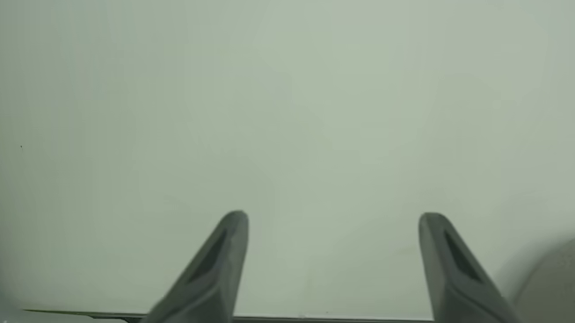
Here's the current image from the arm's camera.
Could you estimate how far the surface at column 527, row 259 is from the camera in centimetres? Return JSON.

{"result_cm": 74.9}

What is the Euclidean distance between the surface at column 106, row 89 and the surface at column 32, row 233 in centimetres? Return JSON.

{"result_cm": 24.9}

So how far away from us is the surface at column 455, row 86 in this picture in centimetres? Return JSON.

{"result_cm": 59.0}

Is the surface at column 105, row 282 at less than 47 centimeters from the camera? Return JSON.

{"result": false}

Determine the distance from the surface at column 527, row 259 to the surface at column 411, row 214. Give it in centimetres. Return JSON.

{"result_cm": 28.2}

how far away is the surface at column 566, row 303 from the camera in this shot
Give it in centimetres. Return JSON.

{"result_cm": 62.5}

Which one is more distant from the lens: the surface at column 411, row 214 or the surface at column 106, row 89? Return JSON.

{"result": "surface at column 411, row 214"}

